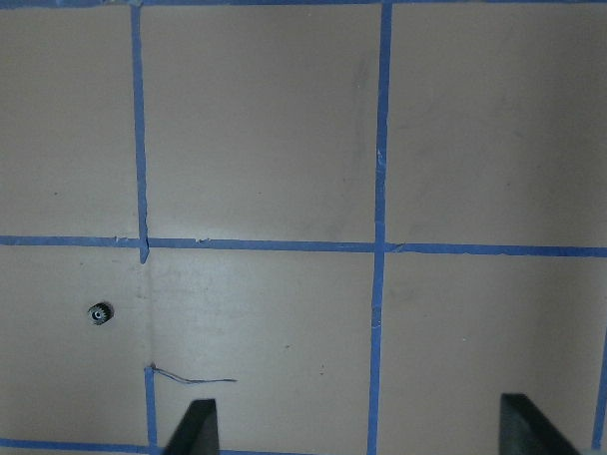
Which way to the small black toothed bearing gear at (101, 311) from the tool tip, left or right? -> left
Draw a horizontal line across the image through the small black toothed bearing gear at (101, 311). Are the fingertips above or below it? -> below
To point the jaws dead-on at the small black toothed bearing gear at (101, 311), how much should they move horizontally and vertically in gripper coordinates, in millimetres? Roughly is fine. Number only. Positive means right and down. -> [-248, 57]
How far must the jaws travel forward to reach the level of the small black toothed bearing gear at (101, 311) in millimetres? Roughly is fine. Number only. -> 331
